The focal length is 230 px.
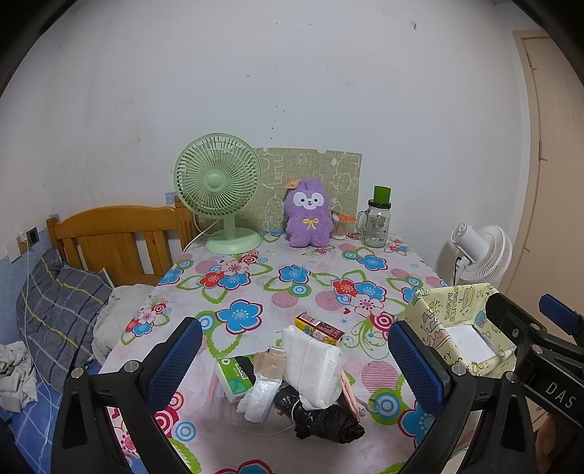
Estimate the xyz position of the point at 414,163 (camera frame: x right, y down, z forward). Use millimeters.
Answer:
(440, -336, 689)

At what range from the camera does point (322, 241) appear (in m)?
0.651

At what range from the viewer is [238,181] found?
1.604ft

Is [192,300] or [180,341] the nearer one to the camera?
[180,341]

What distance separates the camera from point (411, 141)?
654mm

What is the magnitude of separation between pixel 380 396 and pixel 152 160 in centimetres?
89.4

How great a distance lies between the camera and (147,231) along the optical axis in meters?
0.710

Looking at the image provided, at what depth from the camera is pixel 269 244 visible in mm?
666

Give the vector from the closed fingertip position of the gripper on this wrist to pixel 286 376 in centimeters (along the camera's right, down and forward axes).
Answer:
(-0.8, 9.7, 8.9)

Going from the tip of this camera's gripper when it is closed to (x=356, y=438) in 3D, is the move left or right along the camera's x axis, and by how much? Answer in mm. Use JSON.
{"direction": "right", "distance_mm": 63}

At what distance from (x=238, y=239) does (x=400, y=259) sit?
0.473 m

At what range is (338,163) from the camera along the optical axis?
691mm

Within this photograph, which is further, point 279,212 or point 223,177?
point 279,212

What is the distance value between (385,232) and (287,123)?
459mm

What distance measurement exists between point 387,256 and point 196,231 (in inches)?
24.67

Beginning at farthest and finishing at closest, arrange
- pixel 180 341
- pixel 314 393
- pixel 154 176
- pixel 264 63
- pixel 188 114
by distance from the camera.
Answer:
1. pixel 154 176
2. pixel 188 114
3. pixel 264 63
4. pixel 314 393
5. pixel 180 341

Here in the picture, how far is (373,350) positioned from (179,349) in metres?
0.306

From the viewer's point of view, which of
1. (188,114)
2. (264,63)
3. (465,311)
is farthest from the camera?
(188,114)

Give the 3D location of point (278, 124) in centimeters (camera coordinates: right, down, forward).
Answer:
(-5.0, -41.3, 62.4)

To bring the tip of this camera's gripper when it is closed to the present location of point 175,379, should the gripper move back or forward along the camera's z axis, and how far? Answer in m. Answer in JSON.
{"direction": "back", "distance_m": 0.056}

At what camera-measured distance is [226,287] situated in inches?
18.13

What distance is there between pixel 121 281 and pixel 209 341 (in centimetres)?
78.7

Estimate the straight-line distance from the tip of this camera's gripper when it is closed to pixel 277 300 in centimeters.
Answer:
30.4

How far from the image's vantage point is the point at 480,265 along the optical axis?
64.6 cm

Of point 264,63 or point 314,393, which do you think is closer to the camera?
point 314,393

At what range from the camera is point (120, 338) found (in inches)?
11.27

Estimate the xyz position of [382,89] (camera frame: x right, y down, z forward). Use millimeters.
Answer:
(301, -564, 571)
